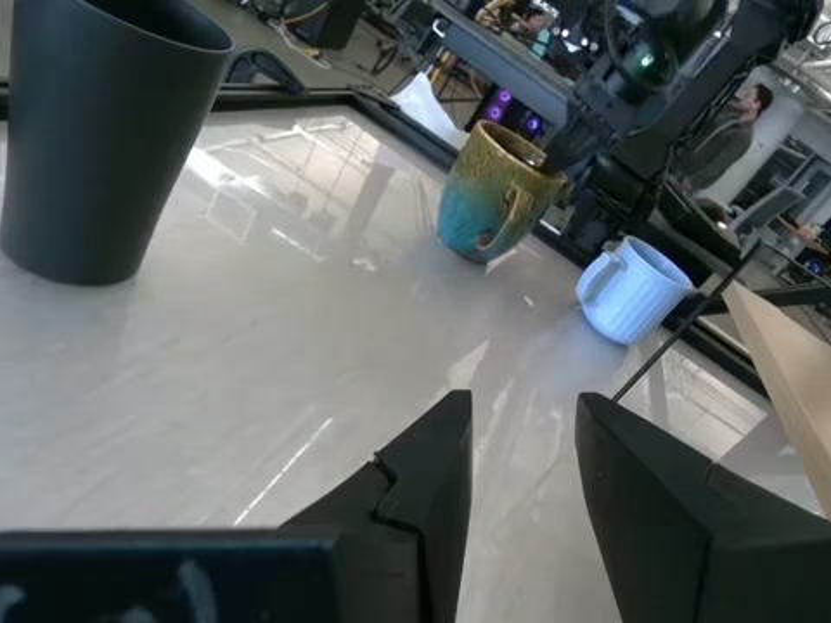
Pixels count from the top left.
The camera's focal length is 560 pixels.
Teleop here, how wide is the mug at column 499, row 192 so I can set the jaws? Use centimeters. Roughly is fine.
9 cm
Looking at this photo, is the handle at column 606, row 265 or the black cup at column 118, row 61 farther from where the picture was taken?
the handle
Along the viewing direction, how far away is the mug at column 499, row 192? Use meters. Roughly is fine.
0.50 m
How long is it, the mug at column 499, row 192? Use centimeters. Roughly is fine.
13 cm
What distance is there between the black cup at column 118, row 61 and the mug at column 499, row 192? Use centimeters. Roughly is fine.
33 cm
